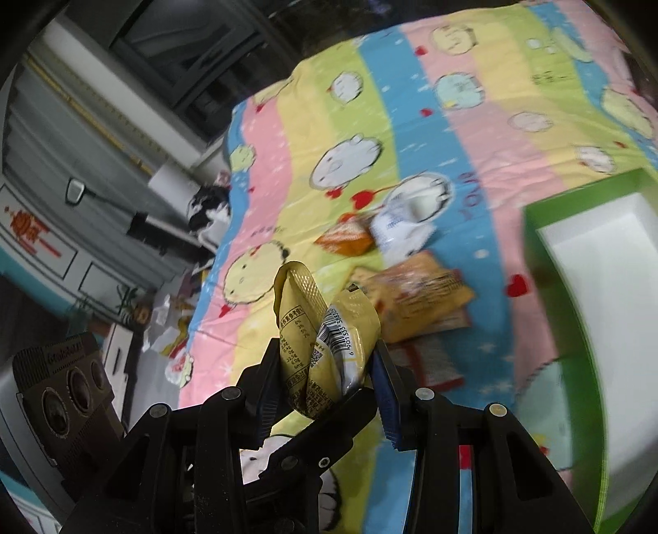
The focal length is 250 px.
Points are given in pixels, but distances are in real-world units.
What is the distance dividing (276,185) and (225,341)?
374mm

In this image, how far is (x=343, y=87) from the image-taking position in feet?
1.448

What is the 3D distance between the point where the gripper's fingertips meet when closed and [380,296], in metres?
0.113

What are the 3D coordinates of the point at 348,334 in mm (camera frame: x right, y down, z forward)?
(9, 22, 103)

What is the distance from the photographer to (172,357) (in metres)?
0.923

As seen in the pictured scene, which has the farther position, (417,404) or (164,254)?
(164,254)

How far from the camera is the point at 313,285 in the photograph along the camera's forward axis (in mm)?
121

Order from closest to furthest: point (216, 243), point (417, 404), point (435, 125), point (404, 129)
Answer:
point (417, 404) < point (435, 125) < point (404, 129) < point (216, 243)

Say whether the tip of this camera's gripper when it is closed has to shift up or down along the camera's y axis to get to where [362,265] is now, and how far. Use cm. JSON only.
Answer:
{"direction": "up", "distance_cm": 5.6}

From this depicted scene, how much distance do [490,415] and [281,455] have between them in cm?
7.4

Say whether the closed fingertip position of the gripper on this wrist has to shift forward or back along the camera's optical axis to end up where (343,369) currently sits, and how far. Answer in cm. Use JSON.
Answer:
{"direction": "back", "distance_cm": 2.9}

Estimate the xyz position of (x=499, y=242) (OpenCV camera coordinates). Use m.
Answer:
(0.185, -0.041, 0.223)

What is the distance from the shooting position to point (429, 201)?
0.304 meters

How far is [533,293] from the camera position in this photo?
0.588 feet

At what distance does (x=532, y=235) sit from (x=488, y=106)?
1.219 ft

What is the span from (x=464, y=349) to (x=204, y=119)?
1.486 metres

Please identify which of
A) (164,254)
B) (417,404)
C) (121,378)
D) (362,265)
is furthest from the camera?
(121,378)

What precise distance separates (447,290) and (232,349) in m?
0.311

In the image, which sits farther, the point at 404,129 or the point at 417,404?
the point at 404,129

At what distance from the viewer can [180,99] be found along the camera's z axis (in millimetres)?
892

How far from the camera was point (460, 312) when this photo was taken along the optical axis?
0.205m

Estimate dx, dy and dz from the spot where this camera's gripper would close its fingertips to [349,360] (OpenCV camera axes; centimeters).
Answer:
(0.8, -0.4, -2.9)

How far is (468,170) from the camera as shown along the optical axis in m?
0.291

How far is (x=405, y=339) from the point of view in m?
0.217

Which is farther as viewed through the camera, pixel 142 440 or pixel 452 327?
pixel 452 327

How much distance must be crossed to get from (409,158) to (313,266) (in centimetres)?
24.2

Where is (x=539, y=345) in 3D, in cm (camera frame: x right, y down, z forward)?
(18.3, 5.5, 15.5)
